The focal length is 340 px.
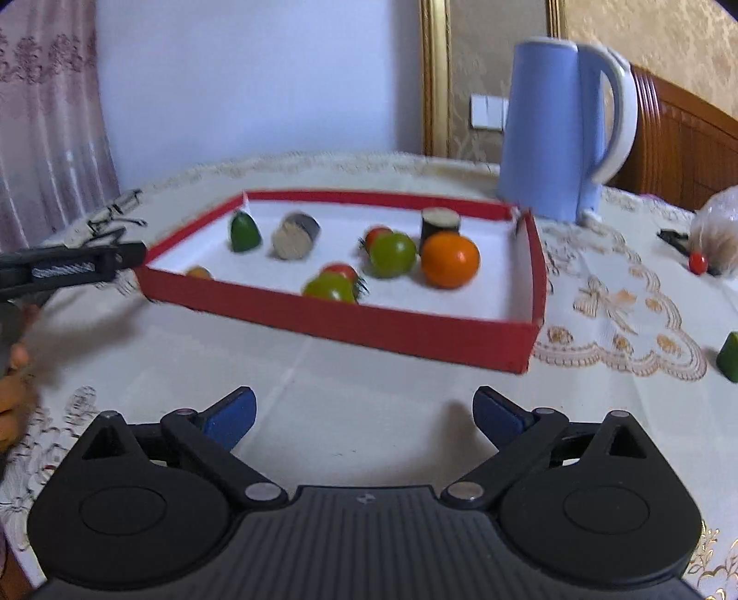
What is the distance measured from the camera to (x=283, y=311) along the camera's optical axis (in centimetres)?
20.4

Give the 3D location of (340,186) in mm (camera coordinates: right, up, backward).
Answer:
(-36, 180, -492)

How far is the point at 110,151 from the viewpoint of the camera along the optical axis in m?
1.020

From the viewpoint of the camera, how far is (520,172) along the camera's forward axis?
0.377 m

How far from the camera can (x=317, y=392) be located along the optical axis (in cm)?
17.8

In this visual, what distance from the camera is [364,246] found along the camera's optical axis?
0.284m

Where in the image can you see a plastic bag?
[717, 230]

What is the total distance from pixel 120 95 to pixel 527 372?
1.512 m

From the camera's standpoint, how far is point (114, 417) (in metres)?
0.074

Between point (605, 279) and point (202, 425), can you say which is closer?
point (202, 425)

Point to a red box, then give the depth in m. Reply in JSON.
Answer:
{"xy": [415, 330], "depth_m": 0.180}

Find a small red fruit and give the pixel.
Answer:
(698, 261)

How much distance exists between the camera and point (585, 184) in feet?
1.088

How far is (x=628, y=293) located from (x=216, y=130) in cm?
118.5

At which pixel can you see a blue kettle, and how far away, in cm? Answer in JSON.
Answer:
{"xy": [560, 129], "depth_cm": 31.4}

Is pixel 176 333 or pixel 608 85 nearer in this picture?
pixel 176 333

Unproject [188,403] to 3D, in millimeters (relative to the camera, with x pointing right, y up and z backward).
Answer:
(-99, -54, -171)

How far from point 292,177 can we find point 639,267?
530 mm

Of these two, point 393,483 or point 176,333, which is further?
point 176,333

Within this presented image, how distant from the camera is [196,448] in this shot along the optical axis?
0.069m

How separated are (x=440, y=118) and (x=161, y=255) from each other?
0.792m
